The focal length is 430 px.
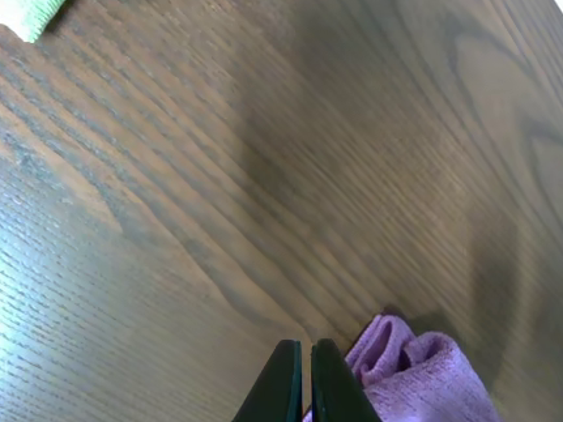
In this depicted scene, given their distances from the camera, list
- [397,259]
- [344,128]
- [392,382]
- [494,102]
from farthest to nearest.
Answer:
[494,102] > [397,259] > [344,128] > [392,382]

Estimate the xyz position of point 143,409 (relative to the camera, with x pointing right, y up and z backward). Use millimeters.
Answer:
(-79, -114, -246)

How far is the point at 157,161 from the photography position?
0.237m

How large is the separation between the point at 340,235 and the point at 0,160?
195 millimetres

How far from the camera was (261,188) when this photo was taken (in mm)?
261

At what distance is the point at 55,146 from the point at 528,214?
0.351 m

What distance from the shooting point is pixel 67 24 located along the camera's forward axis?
0.216 metres

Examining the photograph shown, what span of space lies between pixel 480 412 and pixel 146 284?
224 mm

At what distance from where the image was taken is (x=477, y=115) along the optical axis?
0.320 metres

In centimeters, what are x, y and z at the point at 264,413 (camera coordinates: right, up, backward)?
(-0.2, -3.0, -6.2)

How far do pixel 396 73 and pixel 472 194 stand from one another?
4.42 inches

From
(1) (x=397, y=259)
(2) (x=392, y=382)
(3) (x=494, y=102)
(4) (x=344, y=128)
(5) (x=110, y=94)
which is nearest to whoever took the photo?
(5) (x=110, y=94)

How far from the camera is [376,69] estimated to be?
0.930 feet

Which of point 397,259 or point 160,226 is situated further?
point 397,259

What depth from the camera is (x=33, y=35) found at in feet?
0.652

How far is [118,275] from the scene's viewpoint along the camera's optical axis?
235 millimetres

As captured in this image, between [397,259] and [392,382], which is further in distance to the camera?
[397,259]

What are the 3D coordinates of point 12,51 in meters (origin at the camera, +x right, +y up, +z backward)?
(-0.130, 0.077, -0.208)

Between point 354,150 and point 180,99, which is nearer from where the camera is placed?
point 180,99

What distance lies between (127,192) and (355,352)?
0.181 meters

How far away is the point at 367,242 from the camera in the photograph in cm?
29.2

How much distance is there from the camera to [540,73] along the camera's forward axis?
34.1cm

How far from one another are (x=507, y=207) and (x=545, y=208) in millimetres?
47
